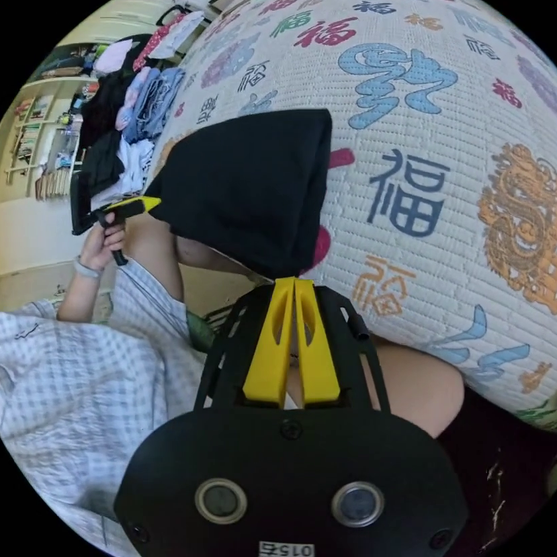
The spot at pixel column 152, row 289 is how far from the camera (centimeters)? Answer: about 34.7 centimeters
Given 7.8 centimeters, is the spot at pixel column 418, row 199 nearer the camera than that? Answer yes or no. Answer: no
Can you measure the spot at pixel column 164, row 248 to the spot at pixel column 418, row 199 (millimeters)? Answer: about 491 millimeters
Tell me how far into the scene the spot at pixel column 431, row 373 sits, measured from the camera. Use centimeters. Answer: about 13.8 centimeters
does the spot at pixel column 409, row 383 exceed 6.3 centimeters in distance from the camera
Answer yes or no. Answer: yes
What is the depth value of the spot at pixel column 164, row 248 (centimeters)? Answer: about 41.2 centimeters
